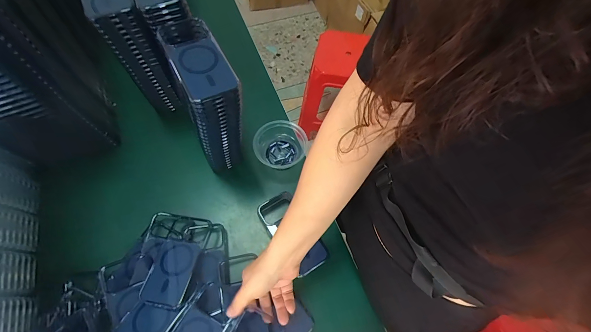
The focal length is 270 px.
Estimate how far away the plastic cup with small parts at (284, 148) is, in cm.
59.2
